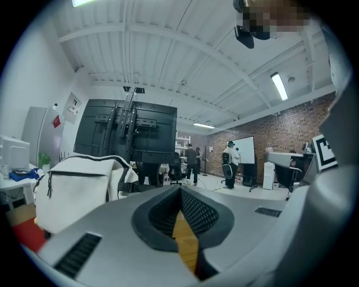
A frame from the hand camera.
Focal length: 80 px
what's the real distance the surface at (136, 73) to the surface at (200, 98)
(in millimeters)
2030 mm.
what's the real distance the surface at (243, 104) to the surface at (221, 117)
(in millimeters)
1361 mm.
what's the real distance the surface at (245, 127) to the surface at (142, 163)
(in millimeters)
4036 mm.
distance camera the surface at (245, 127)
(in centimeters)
305.9 cm.
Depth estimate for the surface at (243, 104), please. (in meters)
2.535 m.
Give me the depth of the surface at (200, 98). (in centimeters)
259.7 cm.
